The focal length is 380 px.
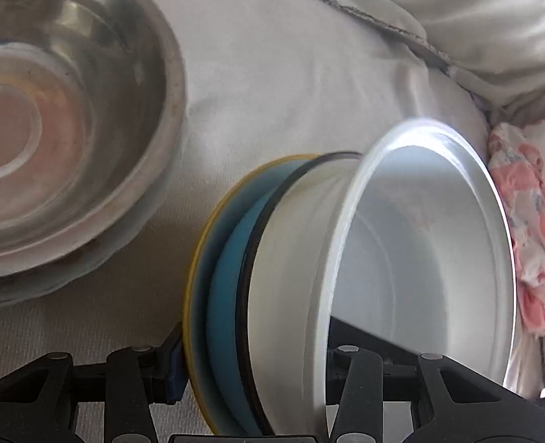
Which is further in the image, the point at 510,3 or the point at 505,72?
the point at 505,72

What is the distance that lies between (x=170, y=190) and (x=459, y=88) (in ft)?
1.986

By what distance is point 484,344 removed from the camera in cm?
15.6

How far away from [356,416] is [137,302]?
0.437 feet

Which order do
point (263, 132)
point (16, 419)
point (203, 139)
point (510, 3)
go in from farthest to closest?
point (510, 3) > point (263, 132) > point (203, 139) > point (16, 419)

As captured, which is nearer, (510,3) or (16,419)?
(16,419)

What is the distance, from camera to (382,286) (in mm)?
180

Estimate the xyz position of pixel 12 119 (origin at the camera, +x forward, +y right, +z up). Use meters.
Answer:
(0.151, -0.126, 0.052)

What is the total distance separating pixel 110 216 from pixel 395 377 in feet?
0.324

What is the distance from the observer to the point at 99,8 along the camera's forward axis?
0.154 m

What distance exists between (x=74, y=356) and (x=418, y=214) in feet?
0.555

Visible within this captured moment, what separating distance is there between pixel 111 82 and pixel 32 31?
0.056 m

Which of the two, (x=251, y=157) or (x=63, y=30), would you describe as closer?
(x=63, y=30)

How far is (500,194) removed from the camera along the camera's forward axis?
50.6 centimetres

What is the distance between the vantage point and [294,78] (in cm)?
29.5

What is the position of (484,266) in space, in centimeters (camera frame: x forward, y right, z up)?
(15.9, 10.0, -2.0)

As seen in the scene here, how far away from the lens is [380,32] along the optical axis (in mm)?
440

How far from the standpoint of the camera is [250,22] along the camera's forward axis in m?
0.289

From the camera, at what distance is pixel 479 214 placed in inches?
6.19

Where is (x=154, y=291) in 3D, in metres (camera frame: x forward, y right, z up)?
(0.179, -0.058, -0.034)

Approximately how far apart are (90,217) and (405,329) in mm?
152

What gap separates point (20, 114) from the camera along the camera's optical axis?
0.153 metres

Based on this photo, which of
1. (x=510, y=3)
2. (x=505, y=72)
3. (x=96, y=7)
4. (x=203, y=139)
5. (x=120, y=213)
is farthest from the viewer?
(x=505, y=72)
